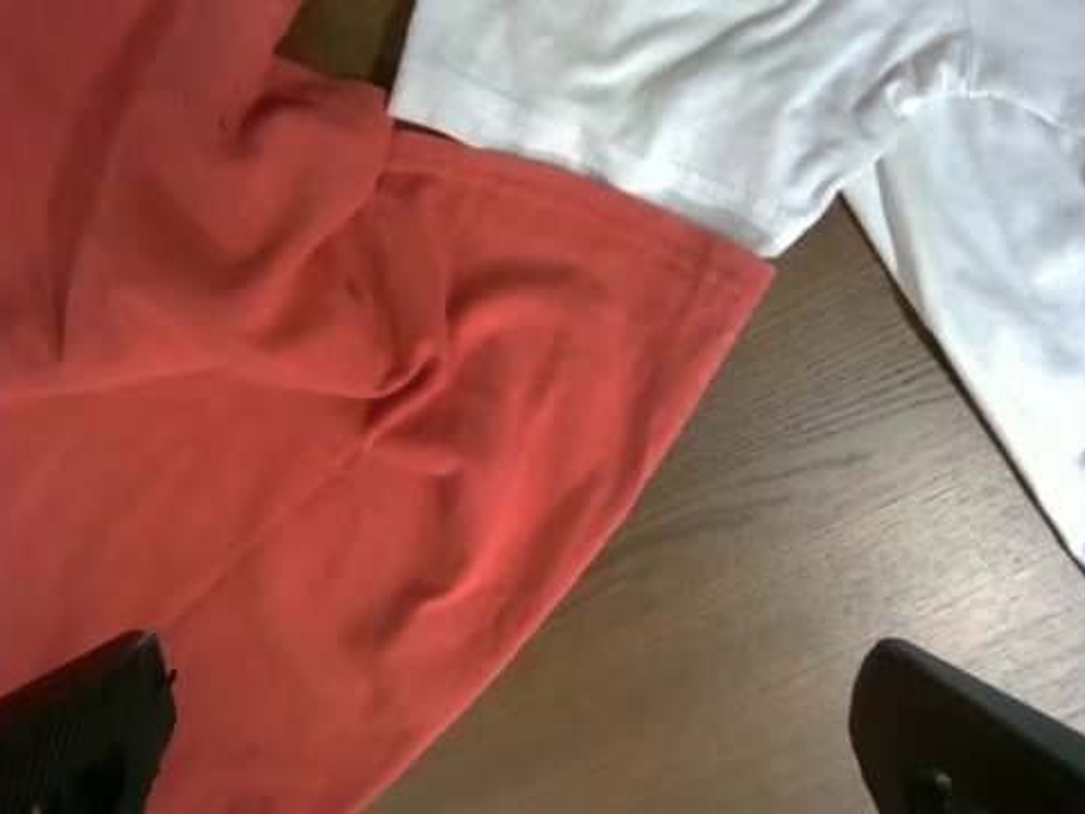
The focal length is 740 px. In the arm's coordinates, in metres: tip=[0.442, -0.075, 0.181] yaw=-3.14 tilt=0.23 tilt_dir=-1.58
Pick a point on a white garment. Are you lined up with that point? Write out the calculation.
White garment: at (1018, 125)
Spot straight below the gripper: (512, 398)
Error right in the picture ≈ 0.170 m
Error up in the picture ≈ 0.098 m
Picture right, in the arm's axes = (cos(yaw), sin(yaw)) = (cos(-3.14), sin(-3.14)) = (-1.000, -0.002)
Picture up, in the arm's axes = (-sin(yaw), cos(yaw)) = (0.002, -1.000)
Move = error right × picture right + error up × picture up = 0.170 × (-1.000, -0.002) + 0.098 × (0.002, -1.000) = (-0.170, -0.098) m
Target = tip + move = (0.442, -0.075) + (-0.170, -0.098) = (0.272, -0.173) m
Distance to move = √((-0.170)² + (-0.098)²) = 0.196 m
Lined up (within 0.02 m)? 0.196 ≥ 0.02, so no
